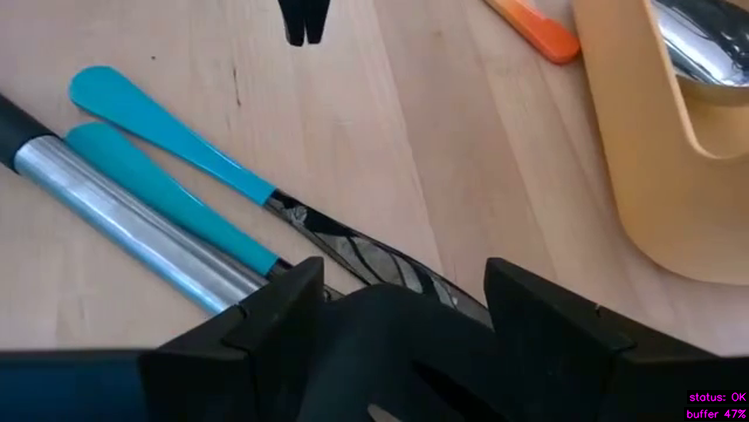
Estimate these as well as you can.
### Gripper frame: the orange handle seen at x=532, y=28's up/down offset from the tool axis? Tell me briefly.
75 mm up in the wrist view.

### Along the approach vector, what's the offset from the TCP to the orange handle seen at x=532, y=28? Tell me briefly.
129 mm more.

